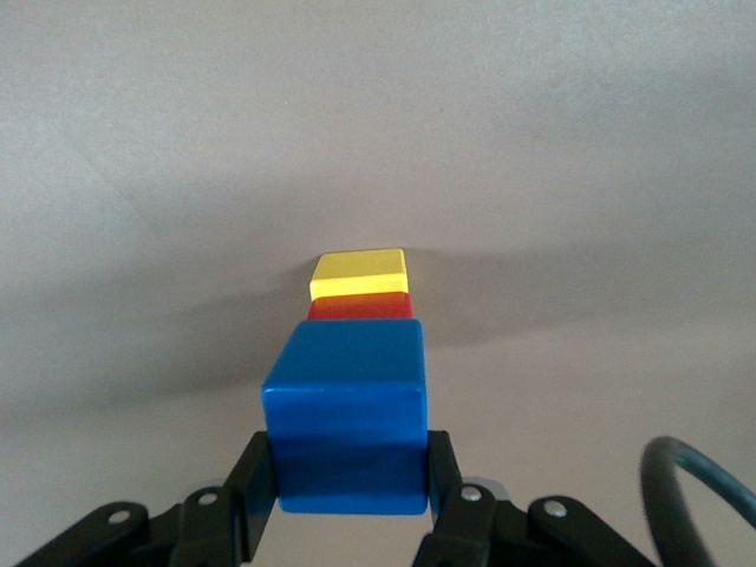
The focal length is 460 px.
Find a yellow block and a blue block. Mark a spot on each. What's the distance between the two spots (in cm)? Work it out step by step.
Yellow block: pixel (358, 275), depth ≈ 23.3 cm
Blue block: pixel (345, 408), depth ≈ 13.5 cm
Difference in the image plane ≈ 4.1 cm
Depth difference = 23.3 − 13.5 = 9.8 cm
Total distance = √(difference in the image plane² + depth difference²) = √(4.1² + 9.8²) = 10.6 cm
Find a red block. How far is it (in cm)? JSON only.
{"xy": [360, 308], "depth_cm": 21.6}
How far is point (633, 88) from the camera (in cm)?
24.2
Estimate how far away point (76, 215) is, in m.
0.268
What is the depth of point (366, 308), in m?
0.216
